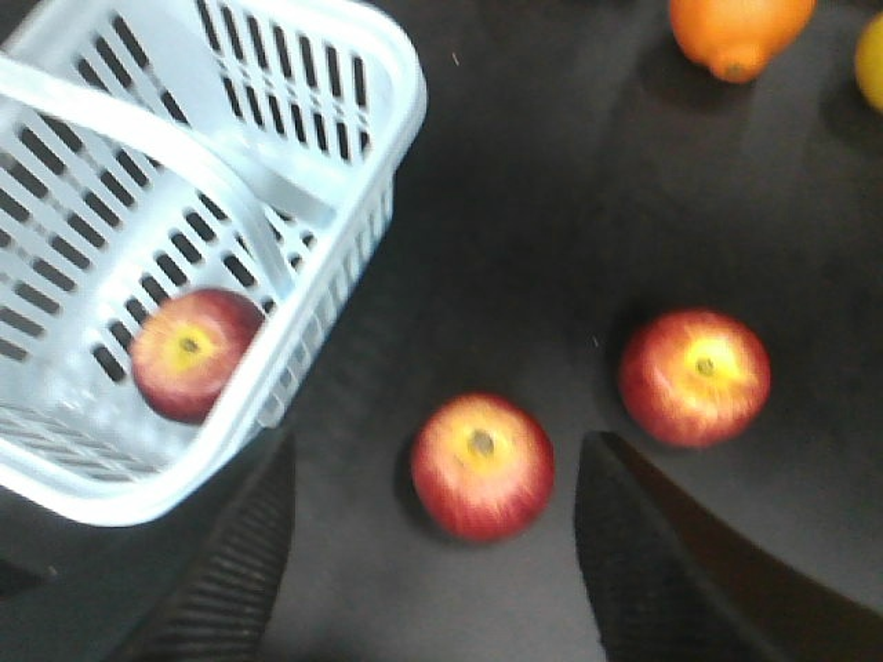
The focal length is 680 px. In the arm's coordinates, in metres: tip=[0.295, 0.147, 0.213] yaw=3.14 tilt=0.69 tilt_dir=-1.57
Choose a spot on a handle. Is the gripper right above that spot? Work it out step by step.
Handle: pixel (124, 123)
Where the gripper would land: (438, 519)
Error right in the image ≈ -0.104 m
Error up in the image ≈ 0.116 m
Image right, in the arm's axes = (cos(yaw), sin(yaw)) = (cos(3.14), sin(3.14)) = (-1.000, 0.002)
Image up, in the arm's axes = (-sin(yaw), cos(yaw)) = (-0.002, -1.000)
Move = error right * image right + error up * image up = -0.104 * (-1.000, 0.002) + 0.116 * (-0.002, -1.000) = (0.104, -0.116) m
Target = tip + move = (0.295, 0.147) + (0.104, -0.116) = (0.399, 0.031) m
Distance to move = sqrt(0.104^2 + (-0.116)^2) = 0.156 m
Lined up (within 0.02 m)? 0.156 >= 0.02, so no
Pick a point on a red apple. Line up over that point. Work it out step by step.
Red apple: pixel (694, 368)
Where the gripper would land: (438, 519)
Error right in the image ≈ 0.140 m
Error up in the image ≈ 0.081 m
Image right, in the arm's axes = (cos(yaw), sin(yaw)) = (cos(3.14), sin(3.14)) = (-1.000, 0.002)
Image up, in the arm's axes = (-sin(yaw), cos(yaw)) = (-0.002, -1.000)
Move = error right * image right + error up * image up = 0.140 * (-1.000, 0.002) + 0.081 * (-0.002, -1.000) = (-0.140, -0.081) m
Target = tip + move = (0.295, 0.147) + (-0.140, -0.081) = (0.155, 0.066) m
Distance to move = sqrt((-0.140)^2 + (-0.081)^2) = 0.162 m
Lined up before moving (within 0.02 m)? 0.162 >= 0.02, so no
